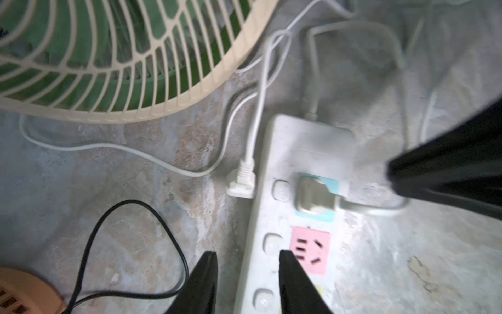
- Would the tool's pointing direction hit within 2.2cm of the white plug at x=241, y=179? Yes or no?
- yes
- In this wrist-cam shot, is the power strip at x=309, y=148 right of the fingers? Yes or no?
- yes
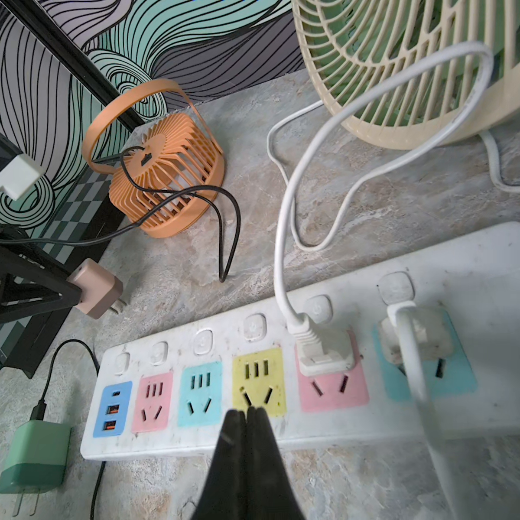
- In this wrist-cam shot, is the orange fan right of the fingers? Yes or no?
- no
